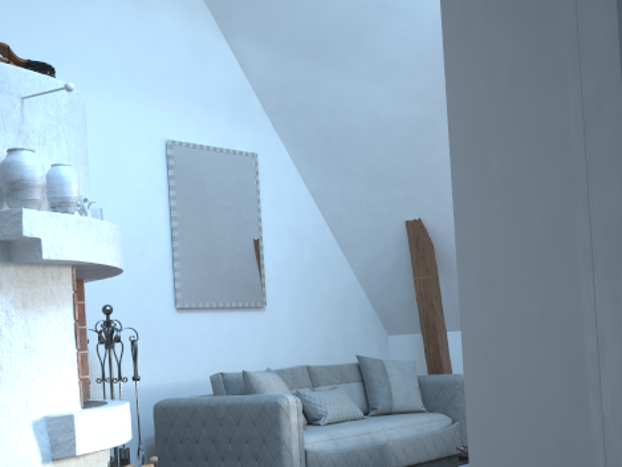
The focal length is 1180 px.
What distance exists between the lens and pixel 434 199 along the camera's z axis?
30.3 ft

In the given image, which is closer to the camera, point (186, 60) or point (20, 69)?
point (20, 69)

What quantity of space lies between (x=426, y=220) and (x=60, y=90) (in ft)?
13.1

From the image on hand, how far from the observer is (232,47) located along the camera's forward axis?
9171 millimetres

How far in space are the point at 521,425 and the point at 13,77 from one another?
441cm

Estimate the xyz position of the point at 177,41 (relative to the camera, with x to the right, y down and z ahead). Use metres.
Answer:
(-0.95, -1.37, 8.73)

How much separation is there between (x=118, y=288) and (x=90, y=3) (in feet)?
6.21

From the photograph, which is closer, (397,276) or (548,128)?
(548,128)

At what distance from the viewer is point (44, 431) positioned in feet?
18.3

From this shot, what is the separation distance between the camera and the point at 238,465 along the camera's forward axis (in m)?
7.32

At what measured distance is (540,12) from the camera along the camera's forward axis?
5.49 feet

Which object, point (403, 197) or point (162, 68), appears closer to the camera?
point (162, 68)

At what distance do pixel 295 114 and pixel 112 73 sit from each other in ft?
5.49

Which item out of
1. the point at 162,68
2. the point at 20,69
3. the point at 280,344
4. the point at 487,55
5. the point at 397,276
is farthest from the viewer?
the point at 397,276

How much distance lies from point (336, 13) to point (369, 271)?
8.05 ft

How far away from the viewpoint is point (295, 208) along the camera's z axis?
379 inches

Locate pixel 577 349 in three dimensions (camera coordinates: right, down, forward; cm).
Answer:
(36, 16, 157)

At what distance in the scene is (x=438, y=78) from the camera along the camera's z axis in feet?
27.9

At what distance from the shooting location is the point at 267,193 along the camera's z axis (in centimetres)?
936

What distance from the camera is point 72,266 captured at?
594 cm

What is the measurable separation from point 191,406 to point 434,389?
7.28 ft

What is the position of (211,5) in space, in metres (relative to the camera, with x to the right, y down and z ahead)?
(-0.73, -1.68, 9.01)

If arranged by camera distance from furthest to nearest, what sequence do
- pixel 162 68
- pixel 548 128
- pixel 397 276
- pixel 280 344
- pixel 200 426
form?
pixel 397 276, pixel 280 344, pixel 162 68, pixel 200 426, pixel 548 128
